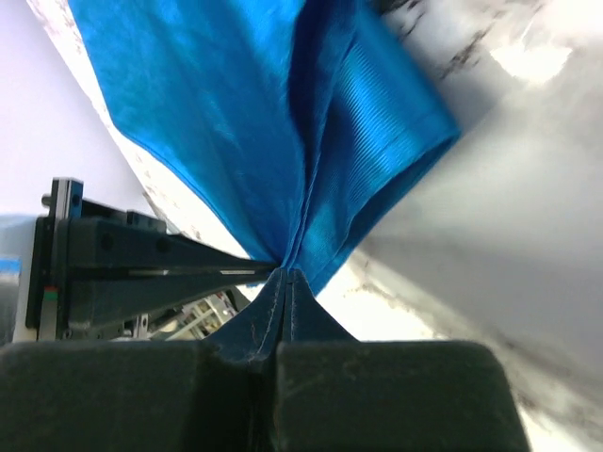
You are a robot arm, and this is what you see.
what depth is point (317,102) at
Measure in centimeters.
The camera is 10.6 centimeters from point (317,102).
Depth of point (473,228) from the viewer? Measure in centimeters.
About 9.4 centimeters.
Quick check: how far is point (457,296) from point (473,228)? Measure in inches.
Close to 1.2 inches.
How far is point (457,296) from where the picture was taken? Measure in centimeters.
About 11.5 centimeters.
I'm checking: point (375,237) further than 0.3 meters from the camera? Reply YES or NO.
NO
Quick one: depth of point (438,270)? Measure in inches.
Roughly 4.5 inches.
